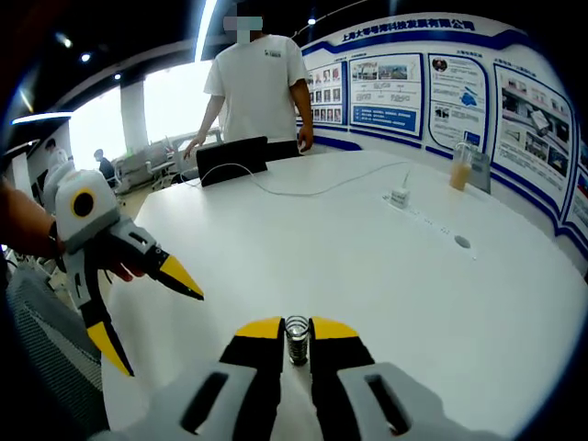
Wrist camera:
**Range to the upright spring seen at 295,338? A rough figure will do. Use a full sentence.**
As far as I can tell, the upright spring seen at 295,338 is 114 mm from the camera.

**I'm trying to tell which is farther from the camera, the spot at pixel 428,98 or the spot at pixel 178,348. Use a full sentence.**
Of the spot at pixel 428,98 and the spot at pixel 178,348, the one farther from the camera is the spot at pixel 428,98.

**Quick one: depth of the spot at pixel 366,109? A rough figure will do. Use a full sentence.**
In camera coordinates, the spot at pixel 366,109 has a depth of 2212 mm.

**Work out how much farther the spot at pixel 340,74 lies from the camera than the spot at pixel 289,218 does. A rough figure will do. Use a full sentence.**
Relative to the camera, the spot at pixel 340,74 is deeper than the spot at pixel 289,218 by 1916 mm.

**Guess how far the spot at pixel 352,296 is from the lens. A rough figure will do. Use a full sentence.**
The estimated depth of the spot at pixel 352,296 from the camera is 209 mm.

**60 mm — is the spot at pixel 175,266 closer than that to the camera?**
no

